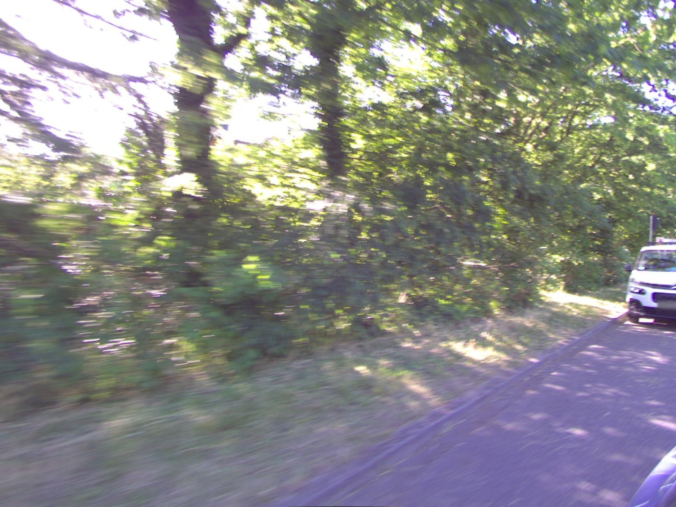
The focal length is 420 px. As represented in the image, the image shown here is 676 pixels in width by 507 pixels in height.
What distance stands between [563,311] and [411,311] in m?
4.58

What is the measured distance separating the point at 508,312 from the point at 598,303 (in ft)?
13.6

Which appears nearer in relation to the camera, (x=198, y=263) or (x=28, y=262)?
(x=28, y=262)

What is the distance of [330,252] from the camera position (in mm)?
4499

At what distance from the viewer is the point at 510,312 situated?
28.1ft

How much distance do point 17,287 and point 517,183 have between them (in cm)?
762

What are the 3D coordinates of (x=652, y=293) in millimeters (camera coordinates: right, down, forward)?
(6541, 791, 8704)

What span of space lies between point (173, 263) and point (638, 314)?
9652 millimetres

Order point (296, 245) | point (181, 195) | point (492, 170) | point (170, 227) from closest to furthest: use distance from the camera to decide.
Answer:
point (170, 227) → point (296, 245) → point (181, 195) → point (492, 170)

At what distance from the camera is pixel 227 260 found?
4.19m

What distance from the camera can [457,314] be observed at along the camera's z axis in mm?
6915

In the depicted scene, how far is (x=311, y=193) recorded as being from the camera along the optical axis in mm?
5151

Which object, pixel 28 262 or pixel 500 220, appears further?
pixel 500 220

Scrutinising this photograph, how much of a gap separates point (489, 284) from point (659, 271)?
13.5ft

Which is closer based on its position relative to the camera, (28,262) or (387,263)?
(28,262)

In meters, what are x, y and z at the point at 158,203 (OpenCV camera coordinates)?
(-2.39, -0.64, 5.60)

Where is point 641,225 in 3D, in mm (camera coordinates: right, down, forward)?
(13250, -1173, 18192)

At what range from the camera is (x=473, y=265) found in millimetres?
7598

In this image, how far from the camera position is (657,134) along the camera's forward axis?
11.9 metres

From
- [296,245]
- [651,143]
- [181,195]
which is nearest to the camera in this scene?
[296,245]

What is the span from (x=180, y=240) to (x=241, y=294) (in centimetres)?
88

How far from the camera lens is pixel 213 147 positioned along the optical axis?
19.9 feet

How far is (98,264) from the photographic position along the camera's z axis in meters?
3.23
